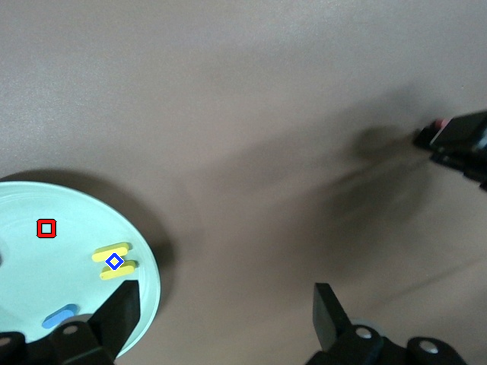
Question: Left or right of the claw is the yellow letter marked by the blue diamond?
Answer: It's left for the yellow letter marked by the blue diamond.

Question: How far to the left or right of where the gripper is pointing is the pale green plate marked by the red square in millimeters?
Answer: Roughly 164 mm to the left for the pale green plate marked by the red square.

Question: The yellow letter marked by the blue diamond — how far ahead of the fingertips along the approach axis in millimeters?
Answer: Around 103 mm to go.

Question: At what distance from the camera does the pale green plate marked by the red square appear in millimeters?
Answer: Maybe 255 mm.

